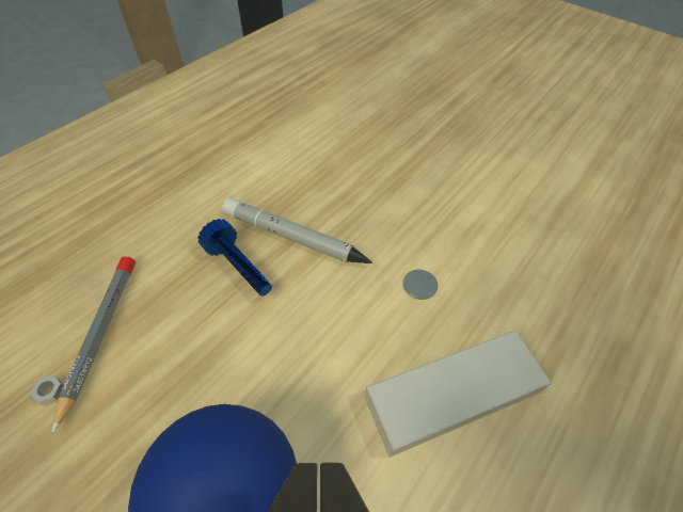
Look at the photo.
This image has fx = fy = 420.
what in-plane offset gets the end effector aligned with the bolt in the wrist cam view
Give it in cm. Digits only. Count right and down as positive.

-6.3, -5.0

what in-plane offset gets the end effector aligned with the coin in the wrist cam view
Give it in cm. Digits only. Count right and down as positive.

6.6, -2.3

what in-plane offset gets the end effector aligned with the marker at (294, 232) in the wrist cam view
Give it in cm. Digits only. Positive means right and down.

-1.8, -5.6

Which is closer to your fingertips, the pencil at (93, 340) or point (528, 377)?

point (528, 377)

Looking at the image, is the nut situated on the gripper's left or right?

left

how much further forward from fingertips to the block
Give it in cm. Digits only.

10.2

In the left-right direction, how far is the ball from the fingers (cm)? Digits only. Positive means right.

-3.8

